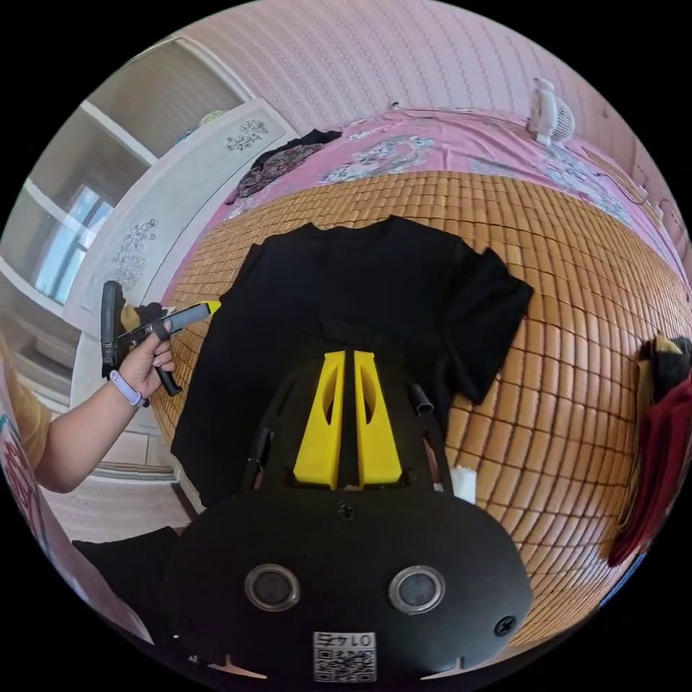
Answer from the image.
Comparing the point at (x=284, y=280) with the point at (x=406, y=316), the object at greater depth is the point at (x=284, y=280).
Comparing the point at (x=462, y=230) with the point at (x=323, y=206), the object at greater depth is the point at (x=323, y=206).
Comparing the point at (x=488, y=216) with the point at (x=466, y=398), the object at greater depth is the point at (x=488, y=216).
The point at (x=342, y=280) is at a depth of 13.6 inches.
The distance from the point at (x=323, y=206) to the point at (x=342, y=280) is 13.2 inches.
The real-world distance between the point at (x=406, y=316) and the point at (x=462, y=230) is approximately 8.4 inches.
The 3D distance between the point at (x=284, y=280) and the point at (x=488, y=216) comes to 17.4 inches.
